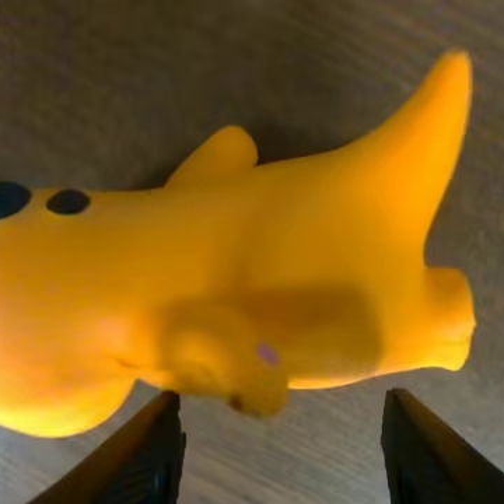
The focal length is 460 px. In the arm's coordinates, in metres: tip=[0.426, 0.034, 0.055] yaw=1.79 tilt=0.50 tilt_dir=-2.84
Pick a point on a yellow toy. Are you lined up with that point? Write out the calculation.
Yellow toy: pixel (237, 286)
Where the gripper would land: (292, 357)
Gap right in the image ≈ -0.012 m
Gap up in the image ≈ 0.026 m
Image right, in the arm's axes = (cos(yaw), sin(yaw)) = (cos(1.79), sin(1.79)) = (-0.217, 0.976)
Image up, in the arm's axes = (-sin(yaw), cos(yaw)) = (-0.976, -0.217)
Move = gap right * image right + gap up * image up = -0.012 * (-0.217, 0.976) + 0.026 * (-0.976, -0.217) = (-0.023, -0.017) m
Target = tip + move = (0.426, 0.034) + (-0.023, -0.017) = (0.403, 0.017) m
Distance to move = sqrt((-0.023)^2 + (-0.017)^2) = 0.029 m
Lined up (within 0.02 m)? 0.029 >= 0.02, so no
